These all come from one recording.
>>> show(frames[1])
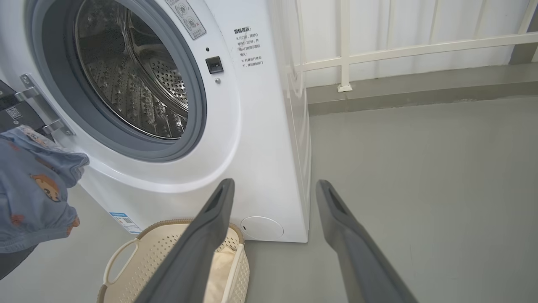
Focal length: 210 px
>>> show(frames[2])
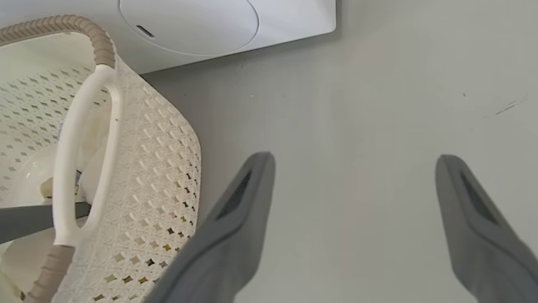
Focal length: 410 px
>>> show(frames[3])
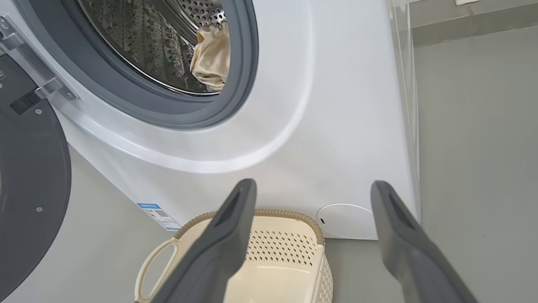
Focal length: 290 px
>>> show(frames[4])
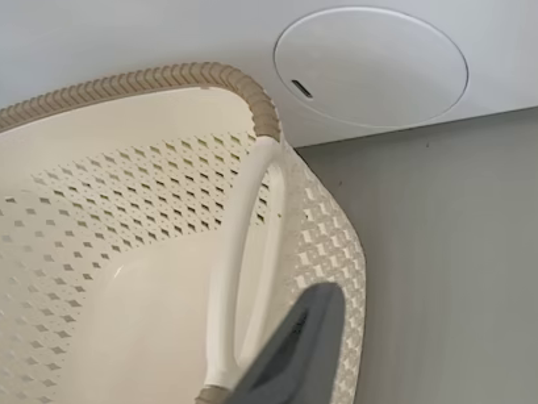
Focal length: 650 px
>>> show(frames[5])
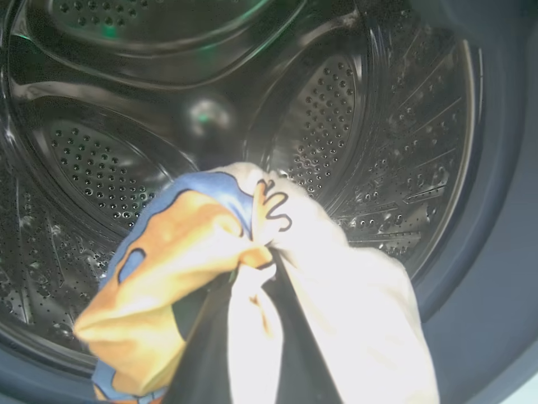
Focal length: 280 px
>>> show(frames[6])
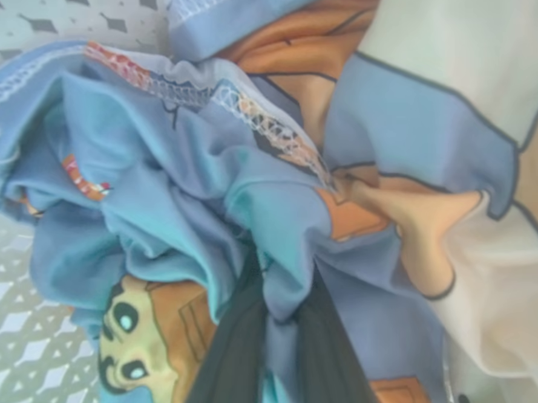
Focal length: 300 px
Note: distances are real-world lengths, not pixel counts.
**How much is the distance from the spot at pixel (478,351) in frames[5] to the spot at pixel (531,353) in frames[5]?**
2.3 centimetres

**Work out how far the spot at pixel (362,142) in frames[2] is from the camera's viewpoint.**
31.5 centimetres

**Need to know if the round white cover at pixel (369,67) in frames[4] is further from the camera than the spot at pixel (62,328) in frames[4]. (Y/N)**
N

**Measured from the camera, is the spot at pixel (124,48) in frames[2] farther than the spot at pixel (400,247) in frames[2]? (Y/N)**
Y

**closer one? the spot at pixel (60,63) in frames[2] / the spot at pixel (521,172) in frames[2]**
the spot at pixel (521,172) in frames[2]

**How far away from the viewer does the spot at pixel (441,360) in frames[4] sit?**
34.0 centimetres

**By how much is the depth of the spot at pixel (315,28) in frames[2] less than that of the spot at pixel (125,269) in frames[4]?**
17.9 centimetres

